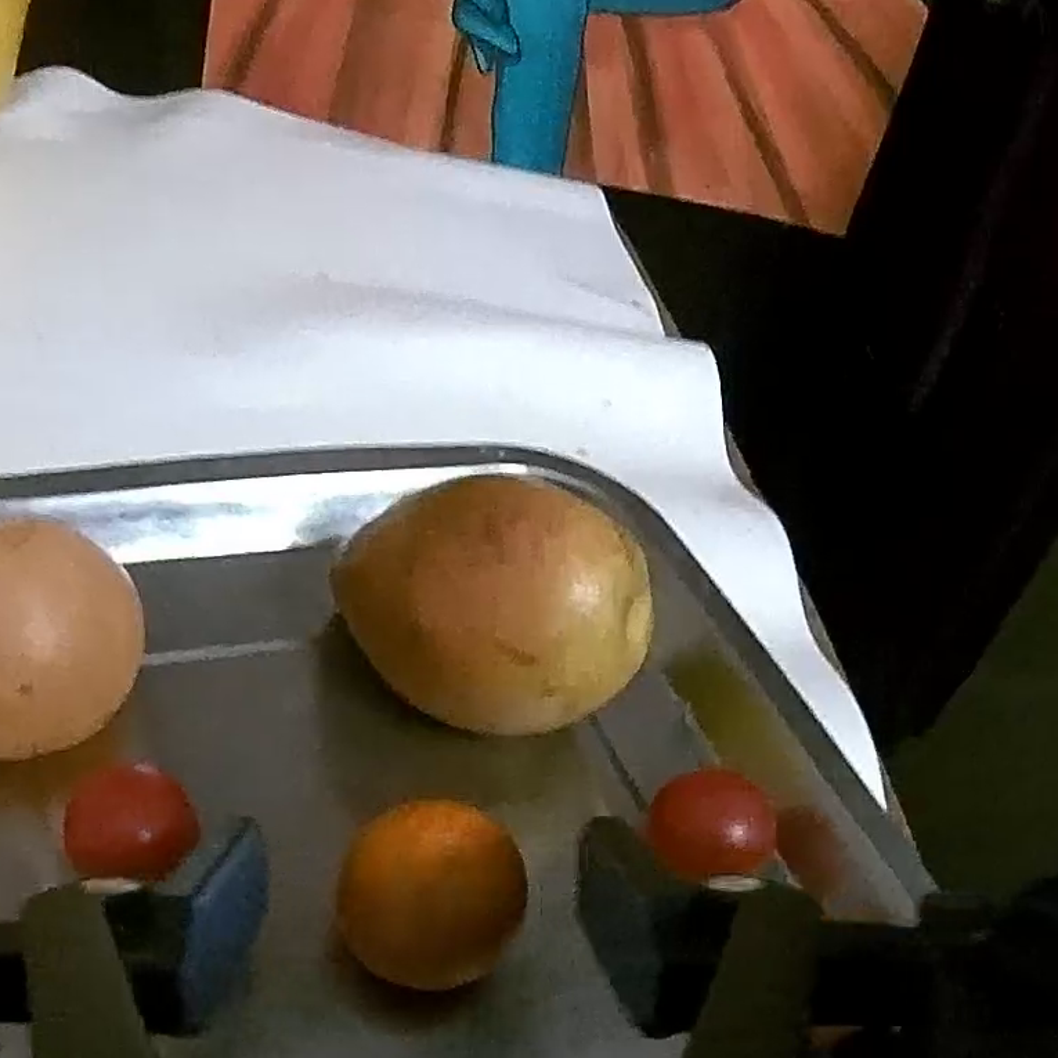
**Question:** To shift the view from the peach-coloured fruit at x=28, y=636 toward the small orange at x=432, y=894, should the camera pan right or left?
**Answer:** Right

**Question:** Once the image is turned upside down by a half-turn rotation, is the peach-coloured fruit at x=28, y=636 on the right or left of the small orange at x=432, y=894?
**Answer:** Right

**Question:** If fog creeps into the image from the top edge, which of the small orange at x=432, y=894 or the yellowish pear-looking fruit at x=493, y=602 is swallowed first?
**Answer:** The yellowish pear-looking fruit

**Question:** Suppose the picture is drawn on a screen starting at its top row. Which shows up first, the small orange at x=432, y=894 or the yellowish pear-looking fruit at x=493, y=602?
**Answer:** The yellowish pear-looking fruit

